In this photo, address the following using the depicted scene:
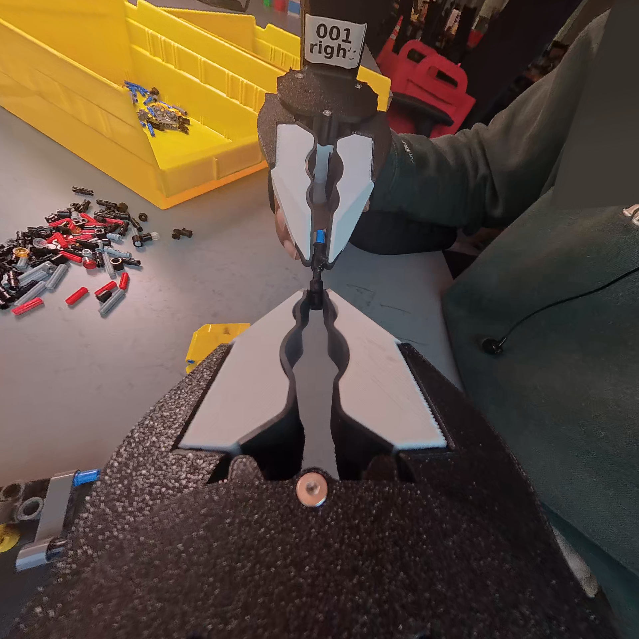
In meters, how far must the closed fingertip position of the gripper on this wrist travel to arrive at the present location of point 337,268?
0.148

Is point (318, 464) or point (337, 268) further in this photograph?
point (337, 268)

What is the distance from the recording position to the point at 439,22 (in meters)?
3.455

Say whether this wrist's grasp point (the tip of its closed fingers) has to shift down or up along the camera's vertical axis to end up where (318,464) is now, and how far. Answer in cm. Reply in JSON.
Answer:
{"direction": "down", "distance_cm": 10.8}

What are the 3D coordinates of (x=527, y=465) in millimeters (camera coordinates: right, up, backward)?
(138, -97, -177)

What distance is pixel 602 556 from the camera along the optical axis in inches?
6.08

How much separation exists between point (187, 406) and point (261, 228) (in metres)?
0.262

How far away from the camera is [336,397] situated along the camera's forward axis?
76 mm

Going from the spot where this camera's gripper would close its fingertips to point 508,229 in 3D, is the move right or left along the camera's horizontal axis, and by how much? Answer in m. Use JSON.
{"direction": "right", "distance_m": 0.179}

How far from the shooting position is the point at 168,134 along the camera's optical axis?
0.359 meters

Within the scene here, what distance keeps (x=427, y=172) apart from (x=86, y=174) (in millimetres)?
371

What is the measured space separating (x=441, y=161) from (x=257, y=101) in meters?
0.246

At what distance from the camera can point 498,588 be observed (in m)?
0.041

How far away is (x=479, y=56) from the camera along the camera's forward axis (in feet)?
3.263

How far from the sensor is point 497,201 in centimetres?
33.4

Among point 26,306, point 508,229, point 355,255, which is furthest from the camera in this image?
point 355,255

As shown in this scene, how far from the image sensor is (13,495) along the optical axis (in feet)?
0.358

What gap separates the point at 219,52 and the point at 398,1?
16.164 ft

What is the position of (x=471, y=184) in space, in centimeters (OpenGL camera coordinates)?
(18.6, 16.6, -33.0)

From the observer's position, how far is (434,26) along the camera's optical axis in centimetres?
343.6

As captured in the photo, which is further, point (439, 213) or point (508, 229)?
point (439, 213)

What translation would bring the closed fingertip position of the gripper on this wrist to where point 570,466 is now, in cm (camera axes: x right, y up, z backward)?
(14.9, -10.2, -0.7)

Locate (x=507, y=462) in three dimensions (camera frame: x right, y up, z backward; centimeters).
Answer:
(4.3, -3.2, -6.1)

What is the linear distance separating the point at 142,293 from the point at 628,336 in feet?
1.067

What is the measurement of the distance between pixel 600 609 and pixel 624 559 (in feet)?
0.220

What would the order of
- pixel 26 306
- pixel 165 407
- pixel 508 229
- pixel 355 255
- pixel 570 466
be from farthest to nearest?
pixel 355 255 > pixel 508 229 > pixel 26 306 > pixel 570 466 > pixel 165 407

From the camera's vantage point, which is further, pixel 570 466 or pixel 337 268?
pixel 337 268
